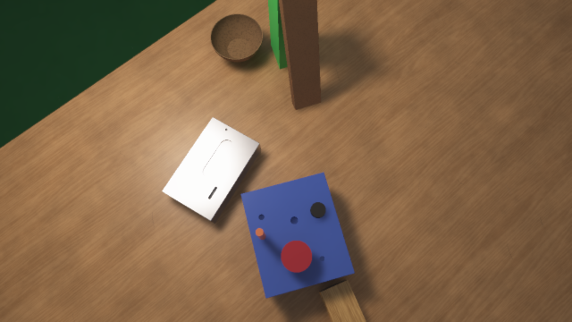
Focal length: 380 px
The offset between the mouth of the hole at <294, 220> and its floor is 0.3 inches.
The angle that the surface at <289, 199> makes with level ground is 0 deg.
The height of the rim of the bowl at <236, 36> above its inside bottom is 1.4 inches.
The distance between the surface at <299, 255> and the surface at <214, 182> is 7.0 inches.
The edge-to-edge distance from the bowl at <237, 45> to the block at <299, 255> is 8.8 inches.
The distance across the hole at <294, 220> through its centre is 0.4 inches.
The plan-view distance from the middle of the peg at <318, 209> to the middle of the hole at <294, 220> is 1.4 inches.
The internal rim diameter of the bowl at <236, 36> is 3.3 inches.
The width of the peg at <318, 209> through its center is 0.8 inches.
